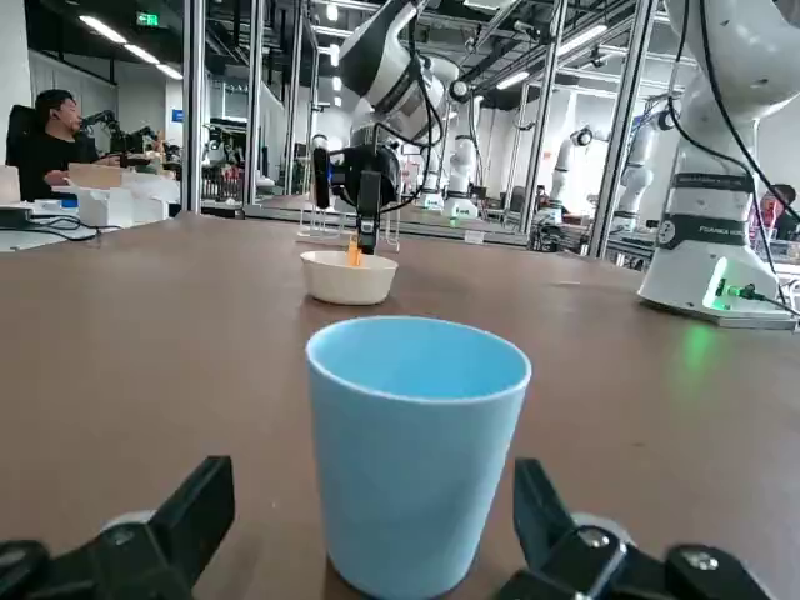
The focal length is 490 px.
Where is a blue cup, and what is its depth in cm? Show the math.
Location: (401, 490)
Edges: (316, 458), (505, 458)
Size in the image = 505 - 316 = 189 px
Real size ~ 6.3 cm
Distance from the camera = focal length * real size / size in the image = 490 * 6.3 / 189 = 16.3 cm
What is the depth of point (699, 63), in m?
0.687
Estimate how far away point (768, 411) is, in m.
0.382
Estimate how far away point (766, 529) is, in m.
0.232
